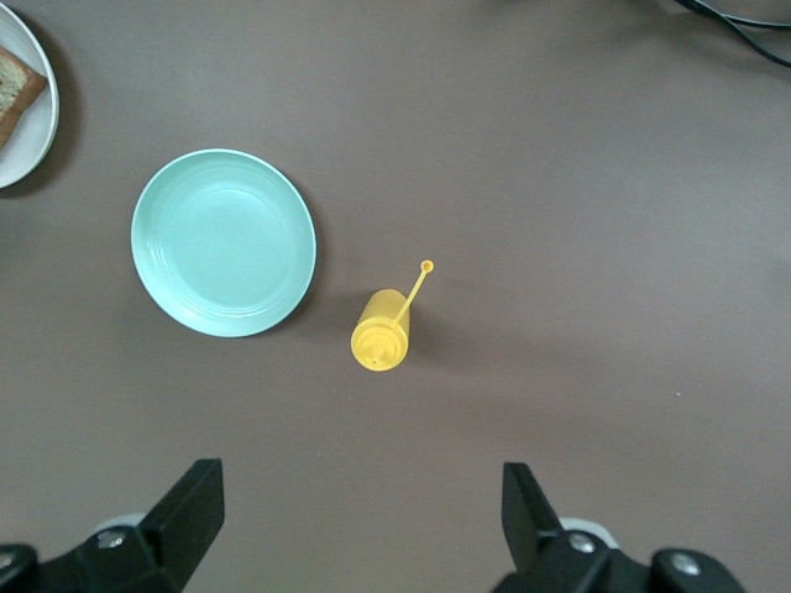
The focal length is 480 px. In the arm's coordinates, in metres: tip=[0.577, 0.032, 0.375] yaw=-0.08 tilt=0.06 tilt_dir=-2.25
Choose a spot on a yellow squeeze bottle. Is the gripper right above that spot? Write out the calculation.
Yellow squeeze bottle: pixel (380, 339)
Going straight down, the gripper lands at: (391, 323)
Offset right in the image ≈ -0.009 m
Offset up in the image ≈ -0.011 m
Image right, in the arm's axes = (cos(yaw), sin(yaw)) = (cos(-0.08), sin(-0.08)) = (0.997, -0.080)
Image up, in the arm's axes = (-sin(yaw), cos(yaw)) = (0.080, 0.997)
Move = offset right · image right + offset up · image up = -0.009 · (0.997, -0.080) + (-0.011) · (0.080, 0.997) = (-0.010, -0.010) m
Target = tip + move = (0.577, 0.032) + (-0.010, -0.010) = (0.567, 0.022) m
Length of the move = √((-0.010)² + (-0.010)²) = 0.014 m
Lined up (within 0.02 m)? 0.014 < 0.02, so yes
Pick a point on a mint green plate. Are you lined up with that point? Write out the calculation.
Mint green plate: pixel (224, 235)
Going straight down, the gripper lands at: (391, 323)
Offset right in the image ≈ -0.187 m
Offset up in the image ≈ 0.071 m
Image right, in the arm's axes = (cos(yaw), sin(yaw)) = (cos(-0.08), sin(-0.08)) = (0.997, -0.080)
Image up, in the arm's axes = (-sin(yaw), cos(yaw)) = (0.080, 0.997)
Move = offset right · image right + offset up · image up = -0.187 · (0.997, -0.080) + 0.071 · (0.080, 0.997) = (-0.181, 0.086) m
Target = tip + move = (0.577, 0.032) + (-0.181, 0.086) = (0.396, 0.118) m
Length of the move = √((-0.181)² + 0.086²) = 0.200 m
Lined up (within 0.02 m)? 0.200 ≥ 0.02, so no
